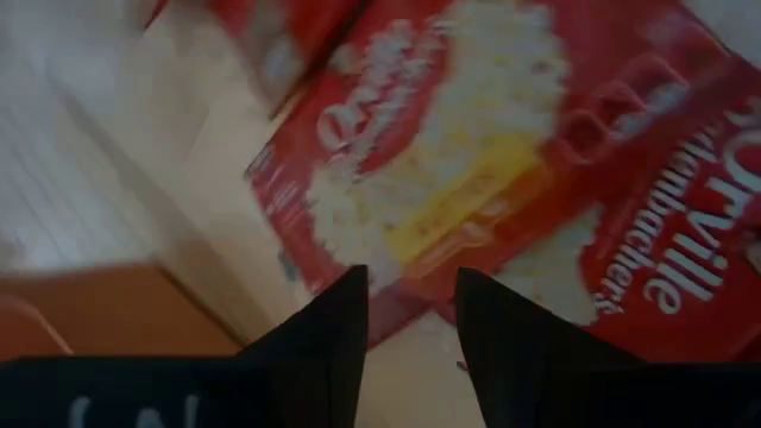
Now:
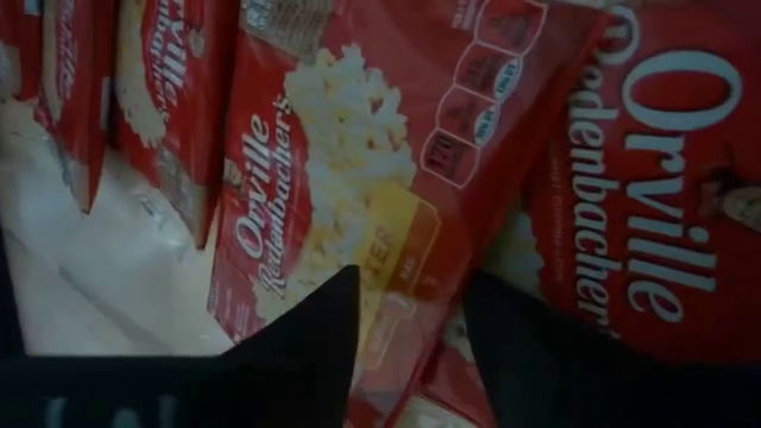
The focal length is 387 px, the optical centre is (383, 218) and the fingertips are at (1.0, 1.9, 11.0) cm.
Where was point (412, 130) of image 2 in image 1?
[564, 101]
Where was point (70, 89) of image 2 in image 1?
out of view
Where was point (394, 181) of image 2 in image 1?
[521, 136]
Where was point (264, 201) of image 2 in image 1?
[374, 100]
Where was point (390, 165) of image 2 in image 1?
[527, 122]
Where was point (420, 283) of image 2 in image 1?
[503, 223]
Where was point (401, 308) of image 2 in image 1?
[471, 238]
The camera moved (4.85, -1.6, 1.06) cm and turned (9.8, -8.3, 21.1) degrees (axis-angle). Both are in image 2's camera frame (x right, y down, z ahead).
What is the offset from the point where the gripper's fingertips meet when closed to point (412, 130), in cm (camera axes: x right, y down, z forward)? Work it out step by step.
Match in image 1: (564, 101)
Lens distortion: small
Corrected for the turn = (564, 101) rotated by (-9.8, 8.3, -21.1) degrees = (580, 95)
Disparity in x = 580 - 412 = 168 px
Pixels from centre = 580 - 383 = 197 px
Depth = (focal length * move right - pixels from centre * move ahead) / disparity = (387 * 4.85 - 197 * 1.06) / 168 = (1876.95 - 208.82) / 168 = 1668.13 / 168 = 9.9 cm
Right of the camera = (x - centre x) * depth / focal length = (412 - 383) * 9.9 / 387 = 0.7 cm
Down from the camera = (y - centre y) * depth / focal length = (130 - 218) * 9.9 / 387 = -2.3 cm
From the fingertips = (right, down, depth) - fingertips = (0.7, -2.3, 9.9) - (1.0, 1.9, 11.0) = (-0.3, -4.2, -1.1) cm
Would the fingertips close on that exact spot? no
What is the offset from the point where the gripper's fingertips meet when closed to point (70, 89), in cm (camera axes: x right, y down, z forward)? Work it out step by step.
Match in image 1: out of view, so can't triangulate
Depth ≈ 20.7 cm
Right of the camera ≈ -17.0 cm
Down from the camera ≈ -7.0 cm
From the fingertips = (right, down, depth) - fingertips = (-17.0, -7.0, 20.7) - (1.0, 1.9, 11.0) = (-18.0, -8.9, 9.7) cm
Would the fingertips close on that exact spot? no
